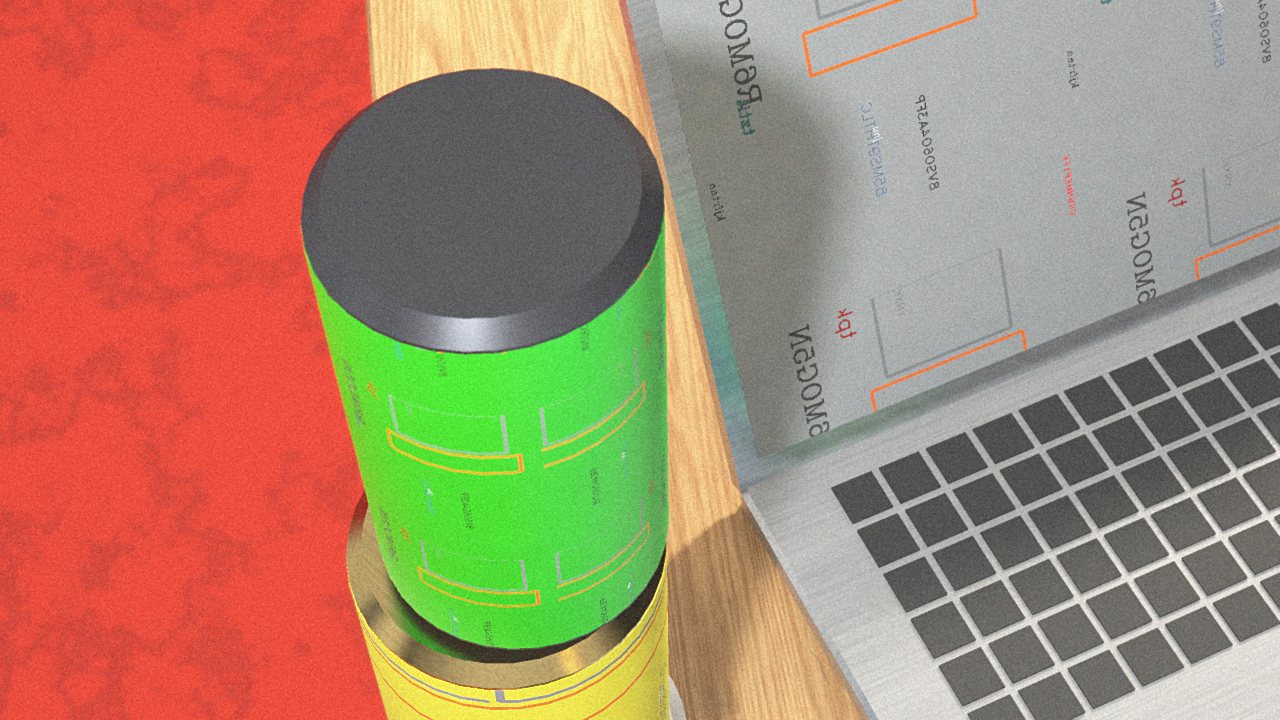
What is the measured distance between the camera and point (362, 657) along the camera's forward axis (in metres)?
1.476

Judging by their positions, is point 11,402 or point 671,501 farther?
point 11,402

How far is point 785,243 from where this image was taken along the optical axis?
0.674 metres

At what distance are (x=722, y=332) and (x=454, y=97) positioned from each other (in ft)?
1.031

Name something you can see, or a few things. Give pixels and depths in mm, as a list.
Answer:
- can [500,347]: 346 mm

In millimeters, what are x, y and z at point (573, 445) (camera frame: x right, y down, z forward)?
(-12, 16, 377)

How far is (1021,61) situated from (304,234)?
1.247 feet

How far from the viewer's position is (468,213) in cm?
35.8

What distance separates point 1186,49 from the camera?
2.307 feet

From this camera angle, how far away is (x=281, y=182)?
1.735 meters

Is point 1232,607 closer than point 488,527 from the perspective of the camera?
No

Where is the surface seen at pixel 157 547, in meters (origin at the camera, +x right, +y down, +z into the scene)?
(-0.368, 0.143, 1.532)

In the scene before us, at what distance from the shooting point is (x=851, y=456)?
0.714 meters

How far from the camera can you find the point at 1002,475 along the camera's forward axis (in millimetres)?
708

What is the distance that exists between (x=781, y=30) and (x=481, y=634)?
277mm

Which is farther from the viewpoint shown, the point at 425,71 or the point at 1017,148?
the point at 425,71

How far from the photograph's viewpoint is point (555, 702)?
0.453 m

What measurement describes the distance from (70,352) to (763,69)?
3.657ft
